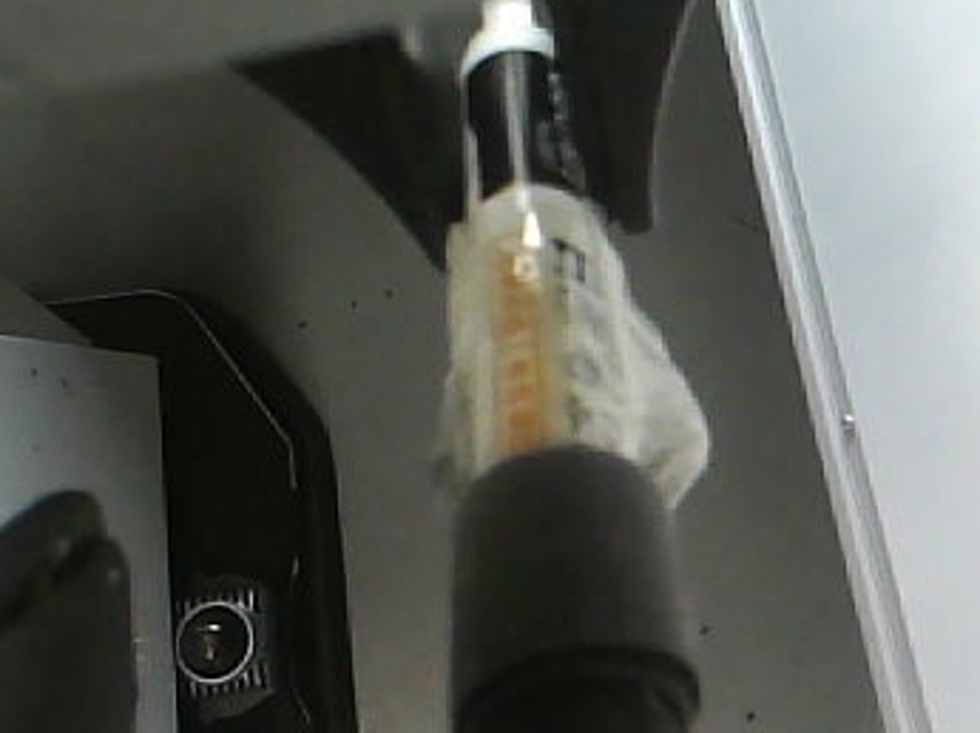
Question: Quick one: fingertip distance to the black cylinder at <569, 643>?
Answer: about 14mm

